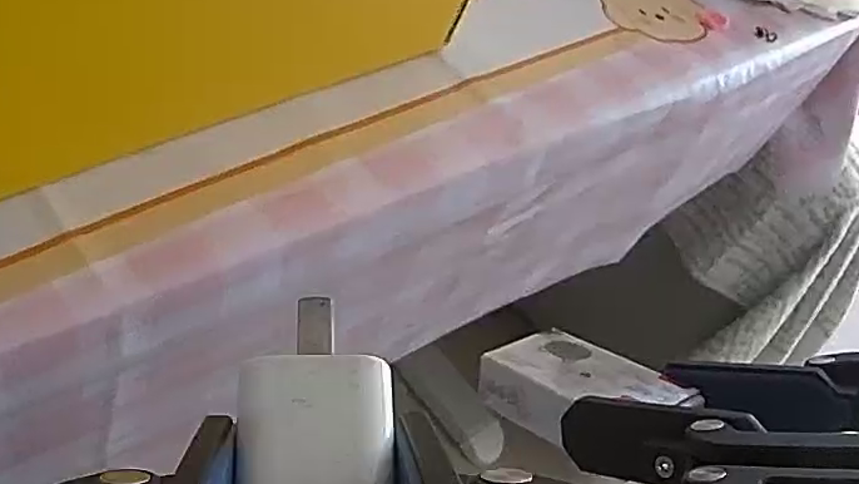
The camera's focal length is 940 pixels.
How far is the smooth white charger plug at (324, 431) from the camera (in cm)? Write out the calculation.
Real size ≈ 2.3 cm
Edges: (238, 431), (393, 431)
Apparent size = 393 - 238 = 155 px
Depth = focal length × real size / apparent size = 940 × 2.3 / 155 = 13.9 cm
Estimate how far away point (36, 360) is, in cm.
26.6
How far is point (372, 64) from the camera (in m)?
0.39
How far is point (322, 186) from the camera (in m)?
0.34
